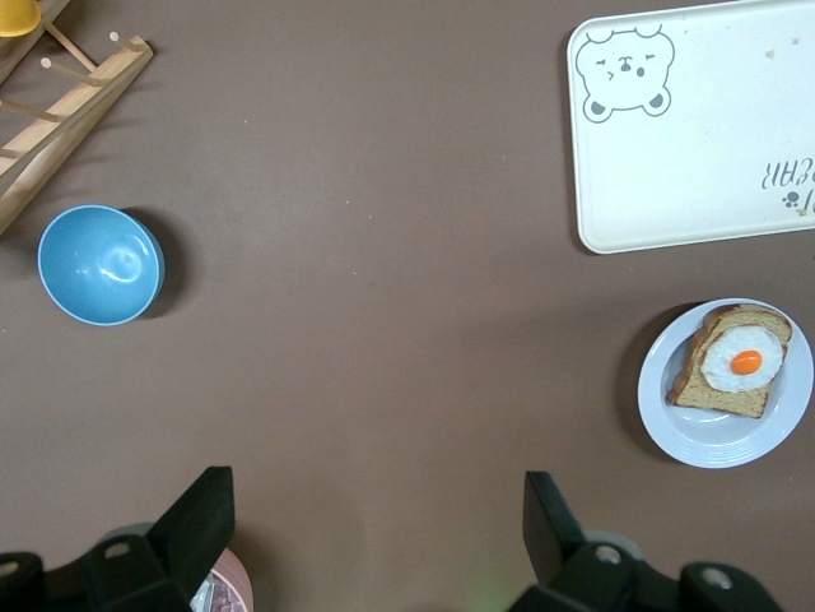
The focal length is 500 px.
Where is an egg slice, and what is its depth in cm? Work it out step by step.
Position in the image: (743, 360)
Opposite edges: (701, 363), (782, 353)
Span in the image = sqrt((782 - 701)^2 + (363 - 353)^2) = 82 px
Actual span: about 9.7 cm
Distance = focal length * actual span / span in the image = 500 * 9.7 / 82 = 59.1 cm
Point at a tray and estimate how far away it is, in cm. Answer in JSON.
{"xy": [692, 98], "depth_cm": 58.0}
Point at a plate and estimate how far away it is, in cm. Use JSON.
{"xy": [706, 439], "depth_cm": 63.0}
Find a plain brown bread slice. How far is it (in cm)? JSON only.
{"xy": [692, 392], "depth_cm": 59.2}
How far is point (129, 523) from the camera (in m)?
0.66
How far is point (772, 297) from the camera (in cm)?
62.6
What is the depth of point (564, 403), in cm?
64.3
